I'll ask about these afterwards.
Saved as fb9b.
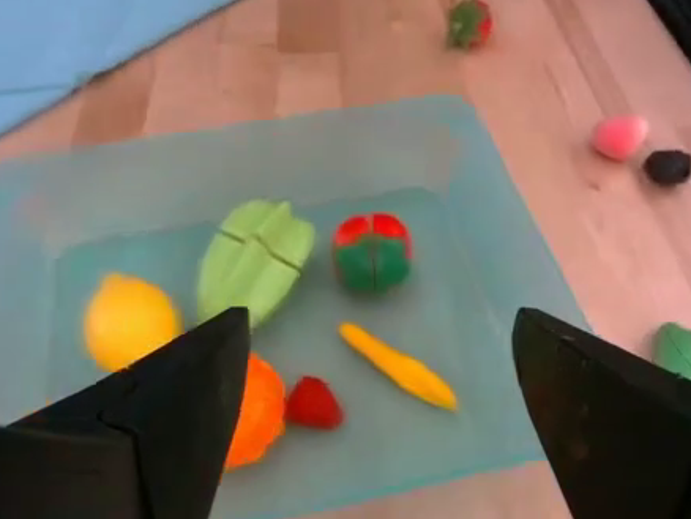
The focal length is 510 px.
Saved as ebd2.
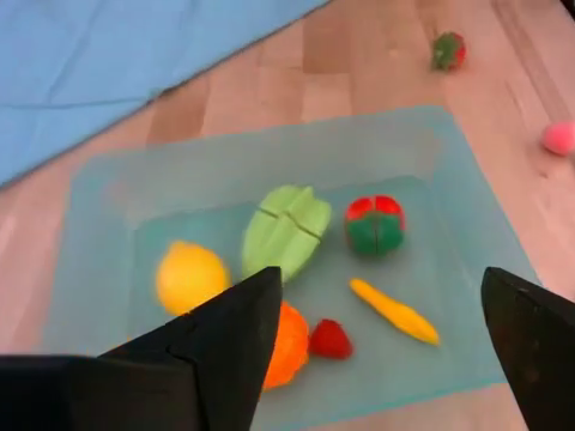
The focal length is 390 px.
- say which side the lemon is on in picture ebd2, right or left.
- Left.
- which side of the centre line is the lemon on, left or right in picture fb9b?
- Left.
